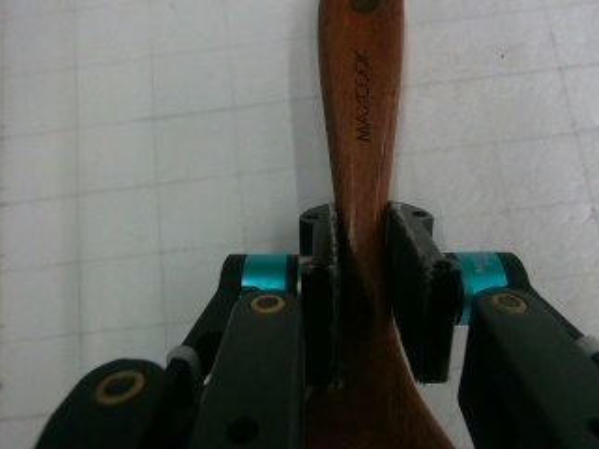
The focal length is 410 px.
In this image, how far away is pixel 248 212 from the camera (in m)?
0.114

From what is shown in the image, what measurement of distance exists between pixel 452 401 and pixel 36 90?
0.145 meters

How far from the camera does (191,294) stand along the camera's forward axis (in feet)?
0.366

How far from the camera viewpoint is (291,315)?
0.063 m

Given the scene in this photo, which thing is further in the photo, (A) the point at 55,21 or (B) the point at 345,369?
(A) the point at 55,21

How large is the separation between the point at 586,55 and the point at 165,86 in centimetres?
12.4

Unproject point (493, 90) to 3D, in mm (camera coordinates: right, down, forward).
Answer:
(56, -39, 114)

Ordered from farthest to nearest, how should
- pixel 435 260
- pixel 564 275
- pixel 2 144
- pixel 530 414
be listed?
pixel 2 144
pixel 564 275
pixel 435 260
pixel 530 414

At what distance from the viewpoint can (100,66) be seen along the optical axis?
126mm

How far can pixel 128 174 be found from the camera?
11.9 cm

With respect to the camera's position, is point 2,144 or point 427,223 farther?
point 2,144

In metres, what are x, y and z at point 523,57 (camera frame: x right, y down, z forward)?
(0.065, -0.049, 0.115)

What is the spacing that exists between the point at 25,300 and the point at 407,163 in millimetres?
112

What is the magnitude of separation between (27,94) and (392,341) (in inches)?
5.02

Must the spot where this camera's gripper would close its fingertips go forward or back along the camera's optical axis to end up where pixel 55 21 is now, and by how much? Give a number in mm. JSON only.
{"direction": "forward", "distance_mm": 19}

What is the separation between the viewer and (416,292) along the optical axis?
0.073 m

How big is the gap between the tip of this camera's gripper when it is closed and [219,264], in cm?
3.6

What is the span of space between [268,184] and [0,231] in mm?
78

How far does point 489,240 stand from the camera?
0.107m

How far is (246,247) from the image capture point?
11.2 cm

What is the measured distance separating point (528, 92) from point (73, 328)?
0.470 feet

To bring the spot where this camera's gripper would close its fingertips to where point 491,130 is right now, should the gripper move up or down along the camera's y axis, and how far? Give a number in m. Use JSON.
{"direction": "up", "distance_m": 0.033}

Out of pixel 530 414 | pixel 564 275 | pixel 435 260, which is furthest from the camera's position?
pixel 564 275

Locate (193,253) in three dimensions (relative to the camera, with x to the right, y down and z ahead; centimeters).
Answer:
(-2.9, 0.8, 11.4)

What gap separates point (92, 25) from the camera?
0.129m

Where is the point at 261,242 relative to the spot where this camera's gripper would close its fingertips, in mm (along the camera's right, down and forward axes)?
(-25, -1, 1)
